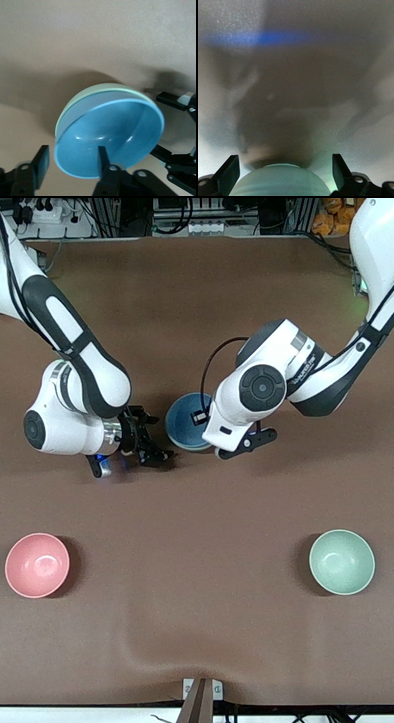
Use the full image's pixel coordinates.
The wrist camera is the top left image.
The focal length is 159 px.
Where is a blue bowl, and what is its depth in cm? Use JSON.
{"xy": [112, 136], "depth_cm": 25.2}
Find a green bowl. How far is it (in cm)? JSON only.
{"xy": [91, 89], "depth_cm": 18.1}
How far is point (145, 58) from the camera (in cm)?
20.6
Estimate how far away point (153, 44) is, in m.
0.198
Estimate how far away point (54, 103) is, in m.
0.236
